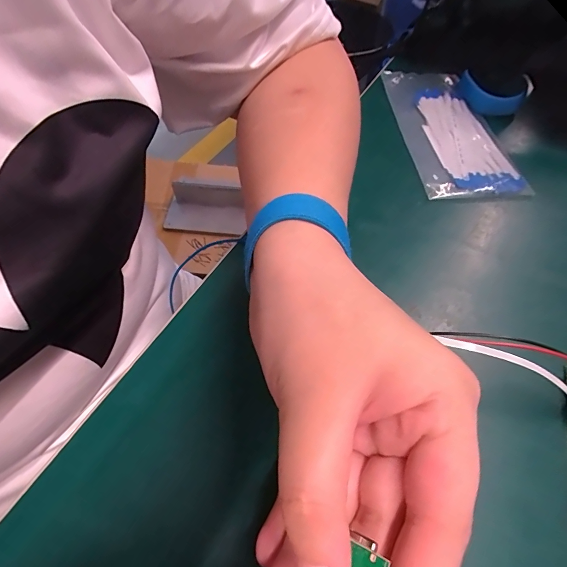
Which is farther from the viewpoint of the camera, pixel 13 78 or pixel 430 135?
pixel 430 135

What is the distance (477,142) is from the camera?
30.1 centimetres

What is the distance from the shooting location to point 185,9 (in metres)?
0.191

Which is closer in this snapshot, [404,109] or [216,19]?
[216,19]

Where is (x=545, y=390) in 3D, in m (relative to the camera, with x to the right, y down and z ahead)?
(0.140, 0.057, 0.196)

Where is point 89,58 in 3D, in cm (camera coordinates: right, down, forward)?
(-8.2, -9.5, 15.5)

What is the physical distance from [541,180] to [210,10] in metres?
0.255

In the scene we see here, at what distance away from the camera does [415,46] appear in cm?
48.5

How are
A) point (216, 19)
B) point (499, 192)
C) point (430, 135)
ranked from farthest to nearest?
point (430, 135), point (499, 192), point (216, 19)

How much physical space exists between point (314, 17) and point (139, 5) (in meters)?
0.127

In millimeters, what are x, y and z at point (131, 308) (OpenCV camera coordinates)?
(-106, 18, 256)

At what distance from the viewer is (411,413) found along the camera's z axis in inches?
4.26

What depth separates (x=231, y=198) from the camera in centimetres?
73.0

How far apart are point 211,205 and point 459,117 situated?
518 millimetres

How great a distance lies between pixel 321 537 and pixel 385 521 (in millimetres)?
28

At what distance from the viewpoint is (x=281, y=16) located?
0.236 meters

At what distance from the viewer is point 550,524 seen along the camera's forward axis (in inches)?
6.38

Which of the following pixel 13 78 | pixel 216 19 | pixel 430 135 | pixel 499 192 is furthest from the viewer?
pixel 430 135

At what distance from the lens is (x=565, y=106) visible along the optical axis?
0.979 feet

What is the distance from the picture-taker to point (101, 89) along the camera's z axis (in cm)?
16.3

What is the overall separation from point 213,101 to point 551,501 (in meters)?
0.295

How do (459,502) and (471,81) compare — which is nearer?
(459,502)
